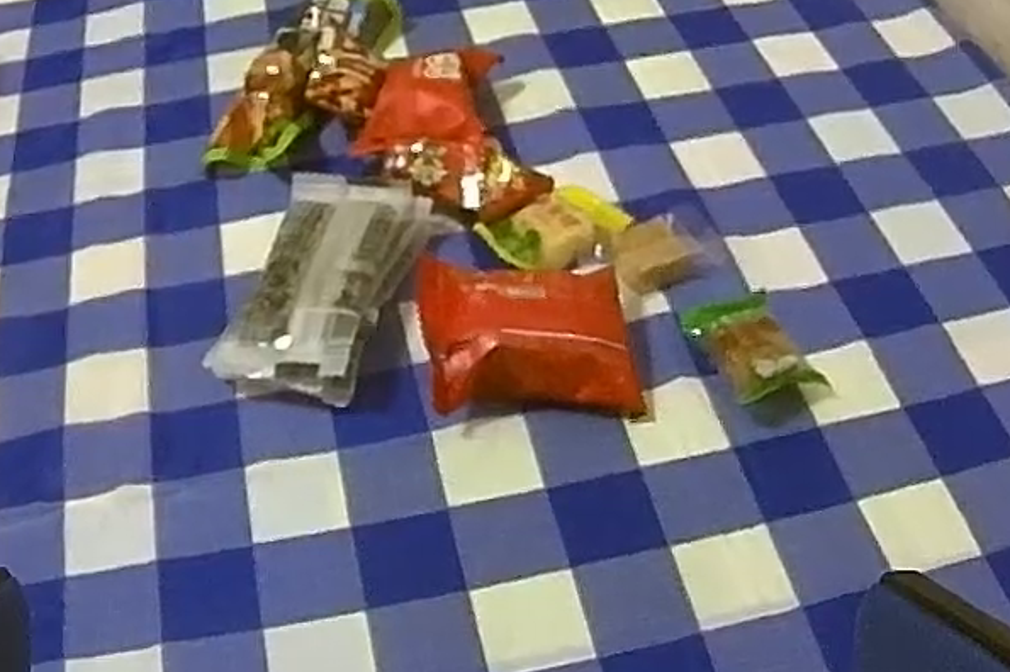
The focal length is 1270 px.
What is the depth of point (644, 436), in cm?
36.7
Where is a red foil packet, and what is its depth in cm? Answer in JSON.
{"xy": [532, 340], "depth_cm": 36.6}
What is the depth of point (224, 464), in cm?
37.2
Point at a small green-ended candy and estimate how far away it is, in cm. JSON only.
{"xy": [754, 357], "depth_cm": 36.9}
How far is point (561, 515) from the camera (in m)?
0.349
